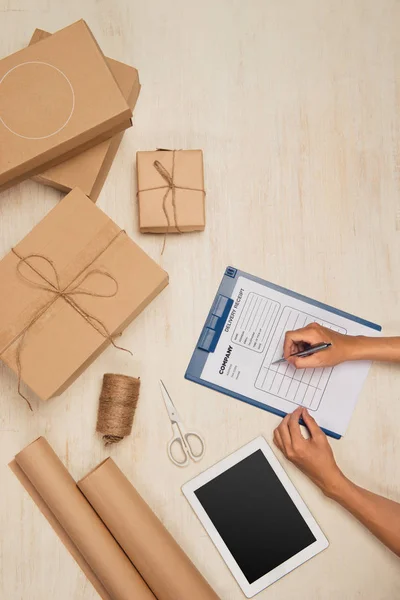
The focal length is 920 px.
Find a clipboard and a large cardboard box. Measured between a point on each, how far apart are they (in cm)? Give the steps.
Clipboard: pixel (271, 348), depth ≈ 177.5 cm
Large cardboard box: pixel (98, 155), depth ≈ 171.5 cm
Offset across the image ≈ 48.9 cm
Depth offset = 177.5 - 171.5 = 6.0 cm
Total distance = sqrt(offset across the image^2 + depth offset^2) = sqrt(48.9^2 + 6.0^2) = 49.3 cm
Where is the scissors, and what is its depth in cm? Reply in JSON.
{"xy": [180, 435], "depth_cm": 173.6}
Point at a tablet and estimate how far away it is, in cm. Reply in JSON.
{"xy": [254, 517], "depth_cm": 171.7}
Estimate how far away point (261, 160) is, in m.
1.836
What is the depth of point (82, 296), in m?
1.635
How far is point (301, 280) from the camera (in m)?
1.801
